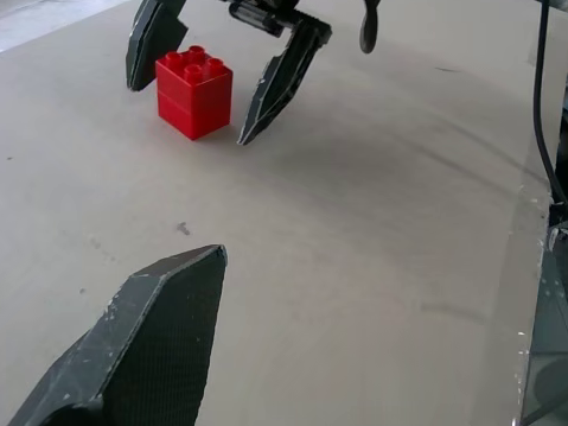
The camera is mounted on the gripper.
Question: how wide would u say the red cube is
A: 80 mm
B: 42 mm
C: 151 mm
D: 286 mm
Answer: B

